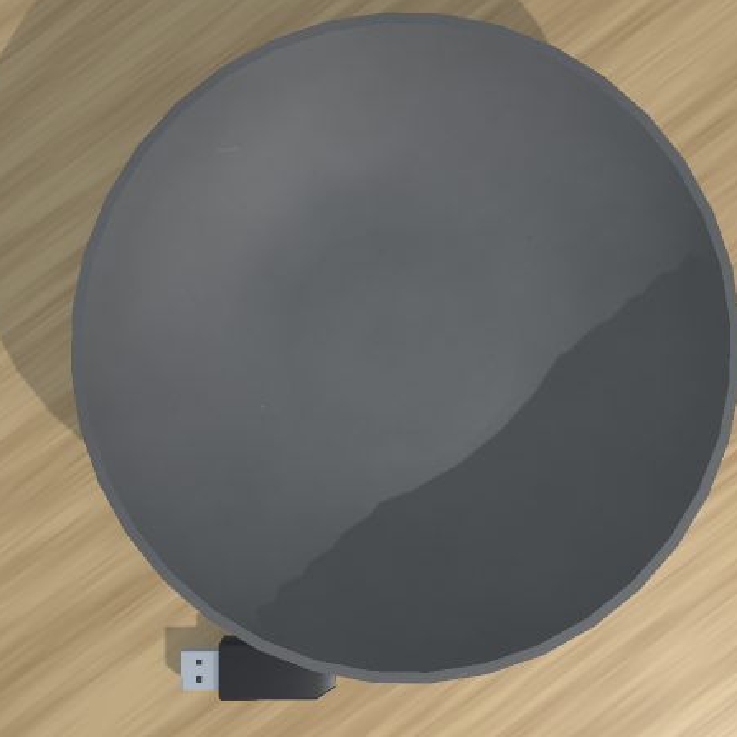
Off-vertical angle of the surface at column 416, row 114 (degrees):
53 deg
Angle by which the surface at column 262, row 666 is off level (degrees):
0 deg
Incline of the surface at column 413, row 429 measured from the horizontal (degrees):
0 deg
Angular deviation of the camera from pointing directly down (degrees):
2 deg
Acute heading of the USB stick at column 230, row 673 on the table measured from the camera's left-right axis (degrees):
1 deg
